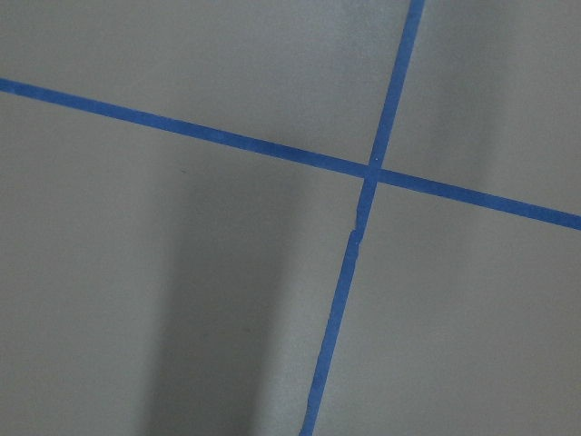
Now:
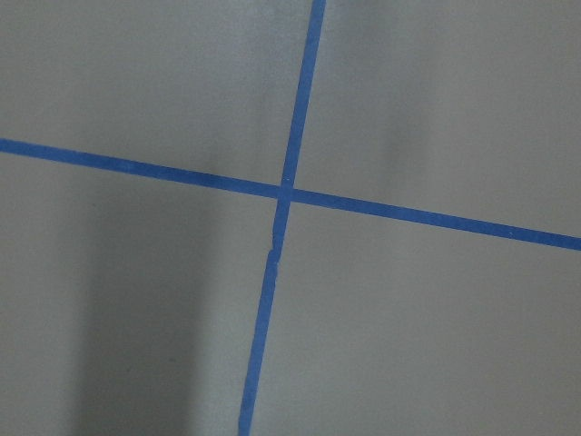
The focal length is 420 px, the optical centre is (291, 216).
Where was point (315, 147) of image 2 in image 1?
[408, 127]
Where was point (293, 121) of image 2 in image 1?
[387, 98]
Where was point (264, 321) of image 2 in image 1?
[341, 301]
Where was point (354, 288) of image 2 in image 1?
[438, 277]
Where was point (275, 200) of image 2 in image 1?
[362, 179]
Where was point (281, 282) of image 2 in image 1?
[362, 263]
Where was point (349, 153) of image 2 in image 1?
[443, 134]
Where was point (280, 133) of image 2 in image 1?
[373, 111]
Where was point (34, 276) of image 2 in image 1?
[124, 237]
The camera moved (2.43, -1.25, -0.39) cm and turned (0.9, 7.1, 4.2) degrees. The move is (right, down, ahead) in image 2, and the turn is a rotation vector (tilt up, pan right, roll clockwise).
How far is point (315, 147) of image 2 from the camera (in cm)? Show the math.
In image 1: (408, 127)
Lens distortion: small
Corrected for the turn = (408, 127) rotated by (-0.9, -7.1, -4.2) degrees = (347, 130)
Parallax in x = 347 - 315 = 32 px
Pixels from centre = 347 - 291 = 56 px
Depth = (focal length · move right - pixels from centre · move ahead) / parallax = (420 · 2.43 - 56 · (-0.39)) / 32 = (1020.6 - (-21.84)) / 32 = 1042.44 / 32 = 32.6 cm
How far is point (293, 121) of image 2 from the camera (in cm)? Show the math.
In image 1: (387, 98)
Lens distortion: small
Corrected for the turn = (387, 98) rotated by (-0.9, -7.1, -4.2) degrees = (325, 103)
Parallax in x = 325 - 293 = 32 px
Pixels from centre = 325 - 291 = 34 px
Depth = (focal length · move right - pixels from centre · move ahead) / parallax = (420 · 2.43 - 34 · (-0.39)) / 32 = (1020.6 - (-13.26)) / 32 = 1033.86 / 32 = 32.3 cm
